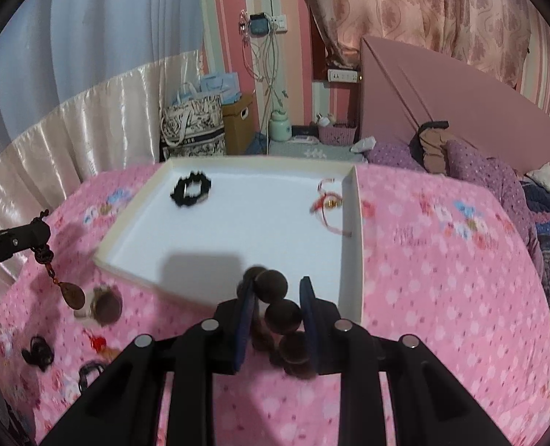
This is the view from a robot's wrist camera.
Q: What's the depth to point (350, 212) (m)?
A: 0.28
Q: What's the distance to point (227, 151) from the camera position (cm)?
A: 99
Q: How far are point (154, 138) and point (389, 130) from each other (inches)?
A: 39
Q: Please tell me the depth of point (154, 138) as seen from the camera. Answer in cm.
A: 64
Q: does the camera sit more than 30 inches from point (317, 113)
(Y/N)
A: Y
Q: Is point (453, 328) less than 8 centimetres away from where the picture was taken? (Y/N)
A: N
